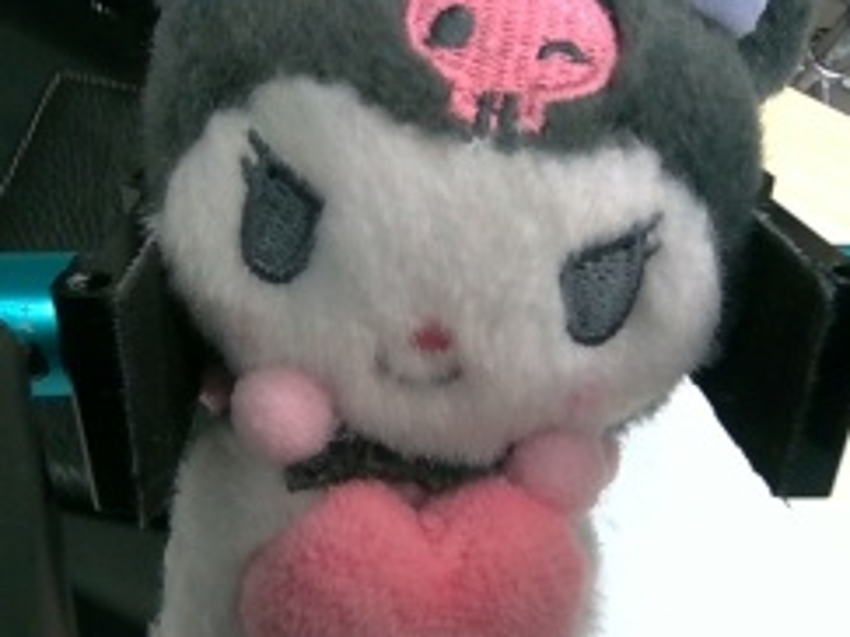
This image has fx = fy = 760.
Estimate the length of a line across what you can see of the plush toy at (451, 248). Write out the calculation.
Actual span: about 6.3 cm
Endpoints: (162, 248), (736, 248)
Apparent span = 736 - 162 = 574 px
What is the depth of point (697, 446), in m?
0.200
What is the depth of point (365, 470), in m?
0.079
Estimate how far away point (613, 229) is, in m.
0.074
